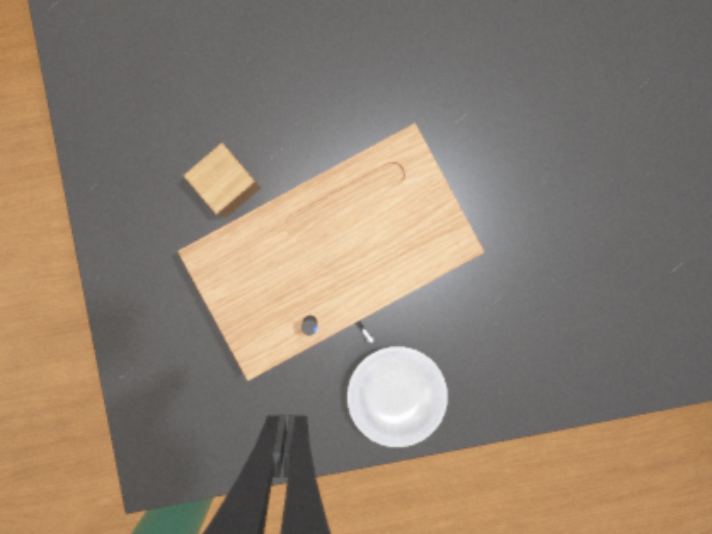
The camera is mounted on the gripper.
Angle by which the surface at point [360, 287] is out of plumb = 90°
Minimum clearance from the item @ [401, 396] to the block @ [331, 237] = 3.5cm
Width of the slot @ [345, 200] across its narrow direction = 2.0cm
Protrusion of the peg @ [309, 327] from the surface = 2.3cm
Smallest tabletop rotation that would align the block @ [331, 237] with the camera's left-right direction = 28°
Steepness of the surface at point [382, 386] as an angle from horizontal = 0°
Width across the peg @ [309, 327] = 1.2cm
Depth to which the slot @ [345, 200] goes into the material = 0.4cm
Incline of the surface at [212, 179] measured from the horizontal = 0°
